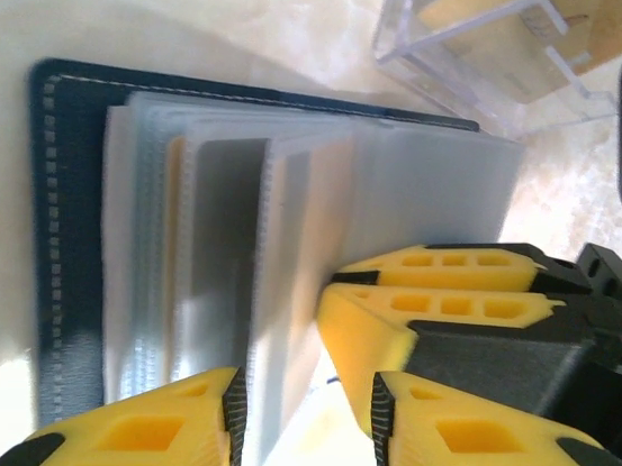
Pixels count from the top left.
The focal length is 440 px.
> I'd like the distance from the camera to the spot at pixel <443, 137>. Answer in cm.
16.2 centimeters
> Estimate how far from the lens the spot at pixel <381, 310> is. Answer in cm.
11.6 centimeters
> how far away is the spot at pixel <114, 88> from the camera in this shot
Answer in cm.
9.2 centimeters
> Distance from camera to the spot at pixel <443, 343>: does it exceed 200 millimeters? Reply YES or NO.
NO
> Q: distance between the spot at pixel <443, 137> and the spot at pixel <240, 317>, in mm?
100 millimeters
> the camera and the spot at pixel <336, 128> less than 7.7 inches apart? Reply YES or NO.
YES
